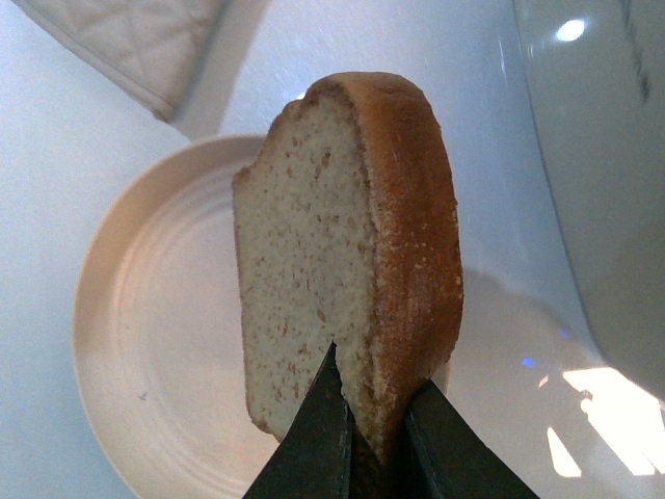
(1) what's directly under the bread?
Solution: A round, pale plate is under the bread.
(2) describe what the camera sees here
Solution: A dark gripper holds a piece of bread over a pale round plate on a light surface, with a quilted cloth item in the top left corner.
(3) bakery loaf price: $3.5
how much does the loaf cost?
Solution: $3.5
(4) the depth at the surface at [455, 48]? (in inches)
Solution: approx. 9.0in
(5) Relative to the surface at [282, 243], how far back does the point at [126, 43] sit? (in inches)
Solution: approx. 4.5in
(6) does the camera sit more than 5in from the plate at [147, 313]
Answer yes or no.
Solution: yes
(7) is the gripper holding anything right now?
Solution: Yes, it's gripping a piece of bread by one end.
